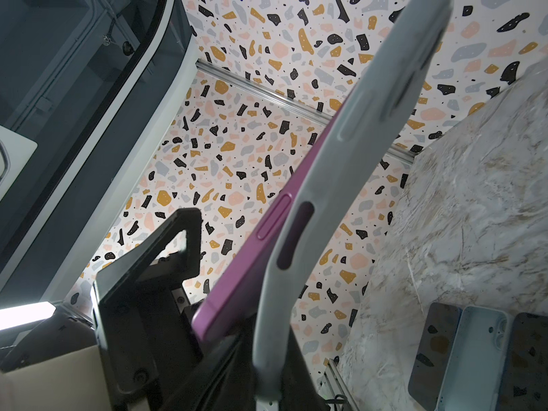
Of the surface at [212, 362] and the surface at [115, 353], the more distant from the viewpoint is the surface at [115, 353].
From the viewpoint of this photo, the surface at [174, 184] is 931 mm away.
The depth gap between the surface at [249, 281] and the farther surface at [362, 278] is 732 mm.
